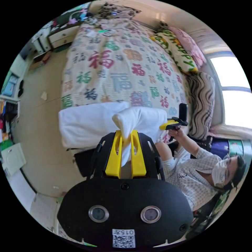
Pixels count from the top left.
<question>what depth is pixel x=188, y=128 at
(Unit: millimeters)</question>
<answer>821 mm or so.</answer>
